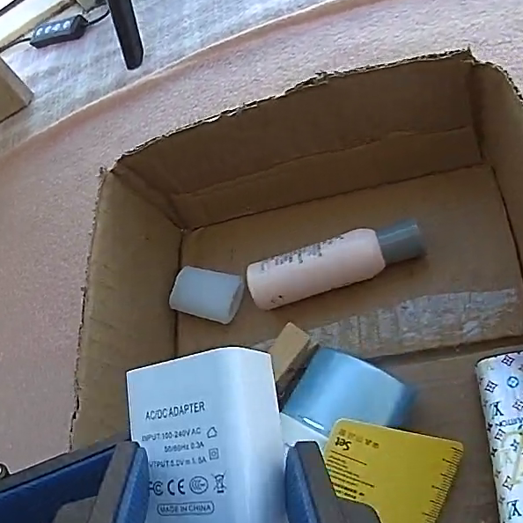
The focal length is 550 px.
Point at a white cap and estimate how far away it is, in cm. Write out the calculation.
Position in the image: (203, 292)
Endpoints: (174, 283), (240, 302)
Size in pixels = sqrt((240 - 174)^2 + (302 - 283)^2) = 69 px
Physical size: about 3.1 cm
Distance from the camera = focal length * physical size / size in pixels = 550 * 3.1 / 69 = 24.7 cm
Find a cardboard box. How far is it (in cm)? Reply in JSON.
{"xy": [433, 137], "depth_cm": 20.2}
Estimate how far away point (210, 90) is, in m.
0.308
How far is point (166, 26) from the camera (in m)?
0.362
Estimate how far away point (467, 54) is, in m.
0.160
